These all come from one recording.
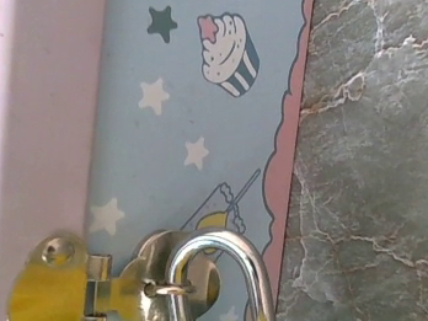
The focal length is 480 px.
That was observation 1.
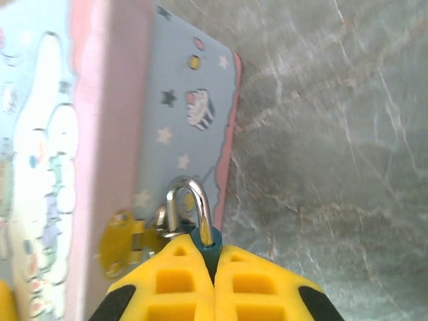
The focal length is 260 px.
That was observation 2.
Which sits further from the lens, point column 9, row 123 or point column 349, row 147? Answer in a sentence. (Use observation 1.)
Point column 349, row 147 is more distant.
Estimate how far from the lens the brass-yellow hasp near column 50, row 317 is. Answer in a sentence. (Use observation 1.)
It's 8.0 cm away.
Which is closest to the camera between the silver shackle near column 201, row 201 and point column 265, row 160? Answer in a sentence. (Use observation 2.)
The silver shackle near column 201, row 201 is closer to the camera.
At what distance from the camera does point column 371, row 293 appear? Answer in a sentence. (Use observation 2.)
The camera is 9.6 cm from point column 371, row 293.
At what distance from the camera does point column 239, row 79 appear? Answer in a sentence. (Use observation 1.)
The camera is 10.9 cm from point column 239, row 79.
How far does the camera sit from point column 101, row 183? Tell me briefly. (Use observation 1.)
Maybe 8.7 cm.
